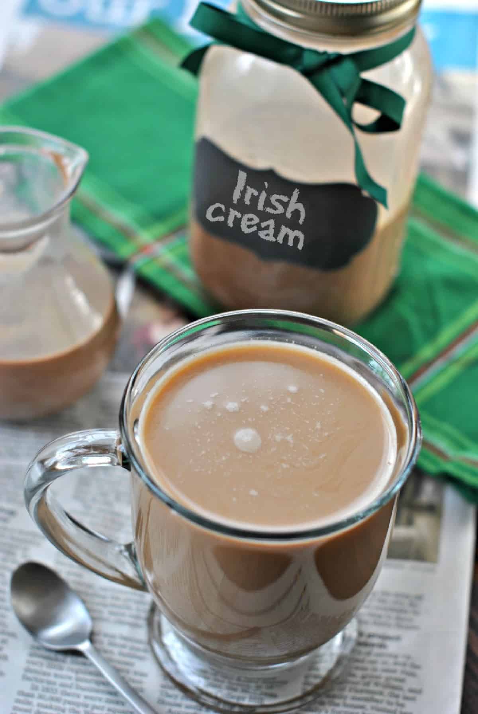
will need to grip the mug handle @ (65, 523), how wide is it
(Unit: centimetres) 3.6 cm.
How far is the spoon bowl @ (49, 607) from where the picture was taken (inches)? 18.3 in.
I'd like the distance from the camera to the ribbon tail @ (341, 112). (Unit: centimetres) 48.0 cm.
